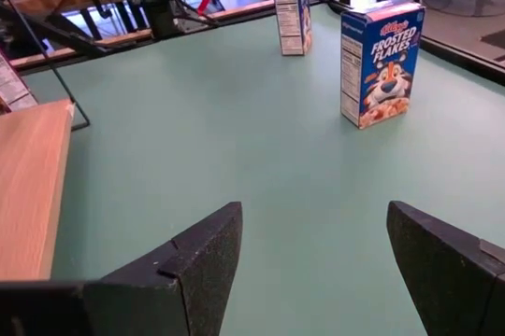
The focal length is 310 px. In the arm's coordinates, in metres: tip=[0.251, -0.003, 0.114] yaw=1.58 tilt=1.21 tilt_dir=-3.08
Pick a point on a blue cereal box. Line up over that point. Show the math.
Blue cereal box: pixel (382, 28)
Spot straight below the gripper: below the image
Error right in the image ≈ 0.073 m
Error up in the image ≈ 0.244 m
Image right, in the arm's axes = (cos(yaw), sin(yaw)) = (cos(1.58), sin(1.58)) = (-0.009, 1.000)
Image up, in the arm's axes = (-sin(yaw), cos(yaw)) = (-1.000, -0.009)
Move = error right * image right + error up * image up = 0.073 * (-0.009, 1.000) + 0.244 * (-1.000, -0.009) = (-0.245, 0.071) m
Target = tip + move = (0.251, -0.003) + (-0.245, 0.071) = (0.006, 0.068) m
Distance to move = sqrt((-0.245)^2 + 0.071^2) = 0.255 m
Lined up before the move (within 0.02 m)? 0.255 >= 0.02, so no
